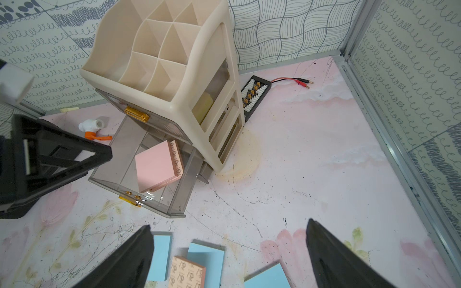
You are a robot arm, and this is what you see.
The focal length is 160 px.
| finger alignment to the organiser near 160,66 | 3.7 in to the left, 2.9 in up |
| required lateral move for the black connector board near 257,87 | right |
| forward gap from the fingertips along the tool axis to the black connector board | 17.4 in |
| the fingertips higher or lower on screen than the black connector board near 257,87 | lower |
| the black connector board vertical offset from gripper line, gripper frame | 0.2 in up |
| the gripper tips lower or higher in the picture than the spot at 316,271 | higher |
